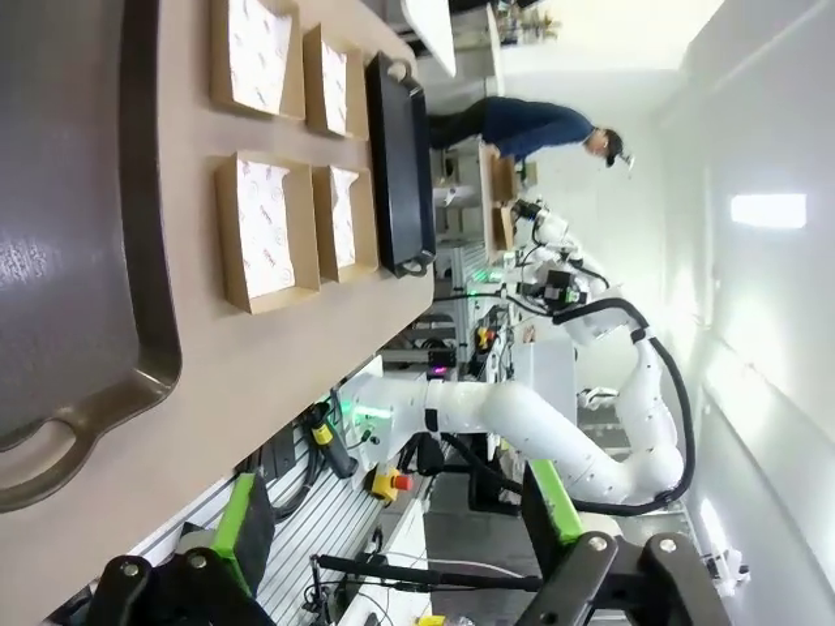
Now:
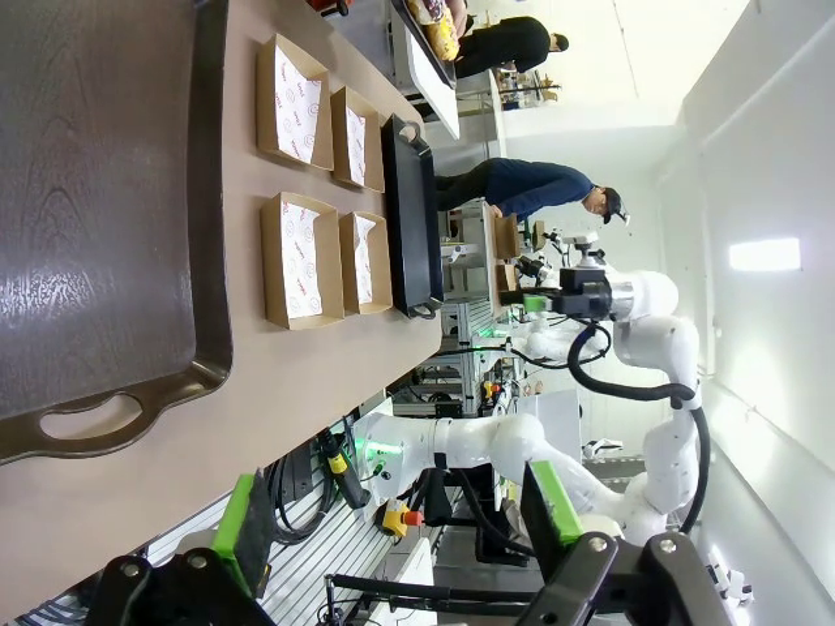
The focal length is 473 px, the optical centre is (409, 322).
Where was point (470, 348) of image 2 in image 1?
[464, 294]
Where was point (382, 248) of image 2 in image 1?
[366, 202]
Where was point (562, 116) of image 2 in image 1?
[563, 55]
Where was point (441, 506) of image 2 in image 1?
[434, 454]
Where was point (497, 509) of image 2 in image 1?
[490, 457]
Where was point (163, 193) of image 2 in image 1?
[86, 170]
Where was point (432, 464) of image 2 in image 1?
[423, 428]
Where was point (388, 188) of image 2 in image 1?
[373, 134]
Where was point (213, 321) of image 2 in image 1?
[155, 318]
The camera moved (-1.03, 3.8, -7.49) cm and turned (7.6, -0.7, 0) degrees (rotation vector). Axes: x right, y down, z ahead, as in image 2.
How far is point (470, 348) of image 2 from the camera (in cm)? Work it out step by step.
Same point in image 1: (464, 294)
Lens distortion: small
Without the rotation = (464, 294) rotated by (-7.6, 0.7, 0) degrees = (470, 357)
Shift in y = 357 - 348 = 9 px, too small to triangulate
Depth by eye ~ 242.0 cm
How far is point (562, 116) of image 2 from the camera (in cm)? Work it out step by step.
Same point in image 1: (563, 55)
Lens distortion: too large to triangulate
Depth by eye ~ 390.2 cm
